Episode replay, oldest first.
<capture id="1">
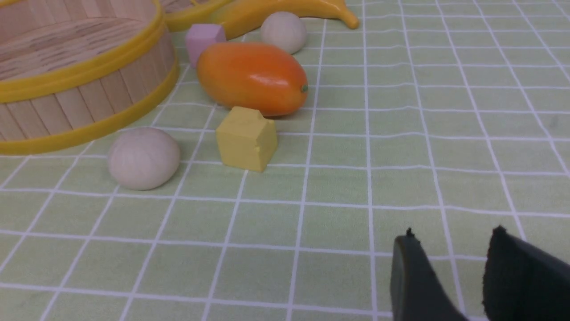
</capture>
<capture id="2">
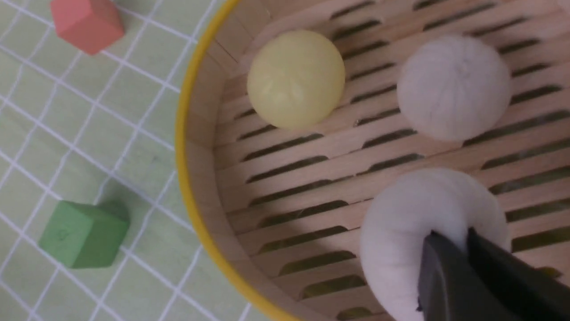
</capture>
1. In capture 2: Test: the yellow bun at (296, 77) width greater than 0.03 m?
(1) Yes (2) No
(1)
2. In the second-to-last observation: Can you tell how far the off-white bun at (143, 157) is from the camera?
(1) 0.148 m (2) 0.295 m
(2)
